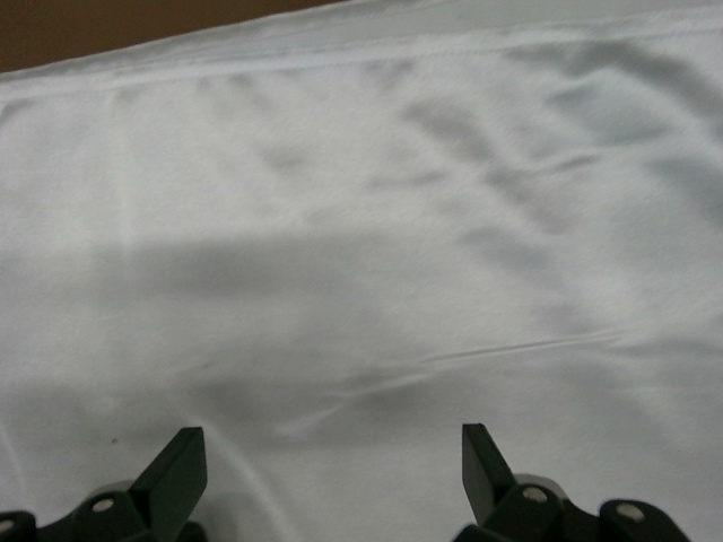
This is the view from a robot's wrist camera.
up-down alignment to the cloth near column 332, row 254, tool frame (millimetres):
62 up
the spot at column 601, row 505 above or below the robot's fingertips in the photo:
below
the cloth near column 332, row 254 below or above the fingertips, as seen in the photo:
above
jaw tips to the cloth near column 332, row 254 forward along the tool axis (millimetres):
57
